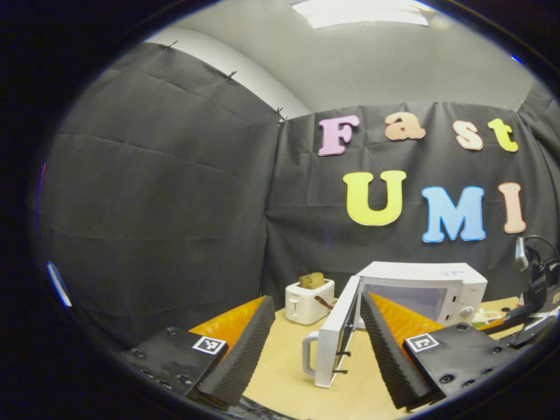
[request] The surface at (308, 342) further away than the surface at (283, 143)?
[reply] no
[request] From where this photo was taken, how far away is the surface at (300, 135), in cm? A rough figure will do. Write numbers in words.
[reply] one hundred twenty-eight centimetres
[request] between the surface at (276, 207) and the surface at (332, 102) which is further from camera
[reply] the surface at (332, 102)
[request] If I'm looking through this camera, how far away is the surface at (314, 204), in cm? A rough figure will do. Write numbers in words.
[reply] one hundred six centimetres
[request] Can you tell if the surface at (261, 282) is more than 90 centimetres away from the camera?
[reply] yes
